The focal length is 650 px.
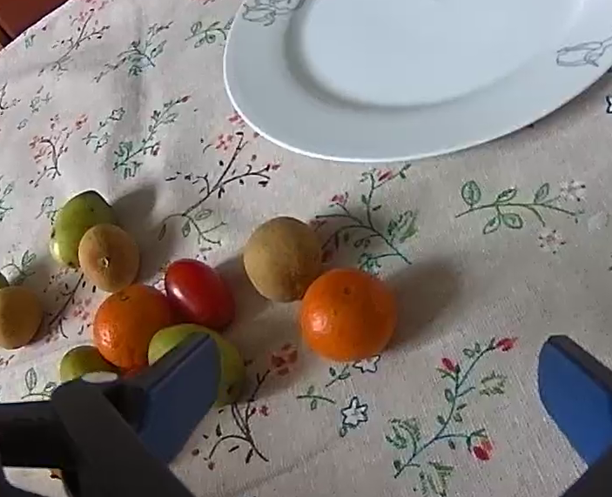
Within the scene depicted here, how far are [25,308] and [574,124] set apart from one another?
0.247 m

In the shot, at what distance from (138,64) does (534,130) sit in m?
0.245

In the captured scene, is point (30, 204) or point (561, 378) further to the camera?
point (30, 204)

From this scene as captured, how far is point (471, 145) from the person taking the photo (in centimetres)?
22.0

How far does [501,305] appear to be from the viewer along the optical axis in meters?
0.200

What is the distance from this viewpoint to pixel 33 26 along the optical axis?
0.461 meters

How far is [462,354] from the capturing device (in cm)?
19.8

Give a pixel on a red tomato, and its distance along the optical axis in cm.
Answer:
(199, 293), 23.7 cm

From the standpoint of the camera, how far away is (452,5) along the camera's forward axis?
0.280m

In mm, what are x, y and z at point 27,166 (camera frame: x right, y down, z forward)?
(-172, -47, 371)

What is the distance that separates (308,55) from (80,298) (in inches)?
6.19

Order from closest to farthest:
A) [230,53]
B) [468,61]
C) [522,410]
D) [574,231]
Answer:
[522,410] → [574,231] → [468,61] → [230,53]

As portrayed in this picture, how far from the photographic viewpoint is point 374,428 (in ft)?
0.646

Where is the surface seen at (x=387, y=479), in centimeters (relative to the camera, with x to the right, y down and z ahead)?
(2.3, 7.0, 18.6)

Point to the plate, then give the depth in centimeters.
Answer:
(299, 96), 28.0 centimeters

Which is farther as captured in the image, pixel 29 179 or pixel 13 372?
pixel 29 179

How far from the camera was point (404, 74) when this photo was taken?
0.269 meters

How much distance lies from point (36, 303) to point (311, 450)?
0.158m

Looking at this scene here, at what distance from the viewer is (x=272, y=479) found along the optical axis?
0.203 m
